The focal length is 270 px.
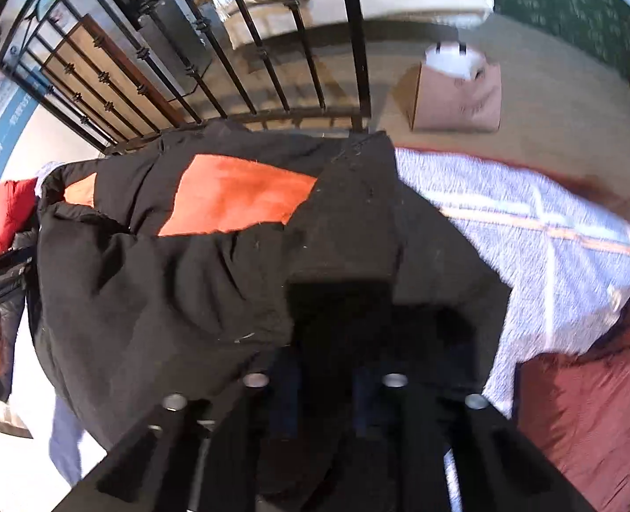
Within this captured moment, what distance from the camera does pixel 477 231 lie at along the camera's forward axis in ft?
0.653

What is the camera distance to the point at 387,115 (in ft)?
2.626

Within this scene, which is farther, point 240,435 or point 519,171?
point 519,171

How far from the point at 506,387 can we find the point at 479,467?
7.20 inches

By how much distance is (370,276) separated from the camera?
0.410ft

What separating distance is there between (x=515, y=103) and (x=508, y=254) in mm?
994

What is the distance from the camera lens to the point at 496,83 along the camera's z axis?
52.0 cm

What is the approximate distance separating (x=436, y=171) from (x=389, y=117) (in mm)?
710

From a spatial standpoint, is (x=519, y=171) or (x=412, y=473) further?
(x=519, y=171)

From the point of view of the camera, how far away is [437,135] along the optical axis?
2.434 feet

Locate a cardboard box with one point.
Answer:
(456, 96)

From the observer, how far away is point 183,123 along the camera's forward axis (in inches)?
34.81

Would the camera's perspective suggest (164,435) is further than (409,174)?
No

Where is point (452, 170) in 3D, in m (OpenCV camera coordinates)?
(0.123, -0.078, 0.214)

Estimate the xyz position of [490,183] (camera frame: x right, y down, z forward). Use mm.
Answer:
(159, -67, 205)

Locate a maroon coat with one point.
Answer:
(598, 414)

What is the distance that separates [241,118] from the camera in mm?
909

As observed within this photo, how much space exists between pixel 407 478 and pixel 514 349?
0.654 ft

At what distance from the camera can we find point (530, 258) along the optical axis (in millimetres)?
184
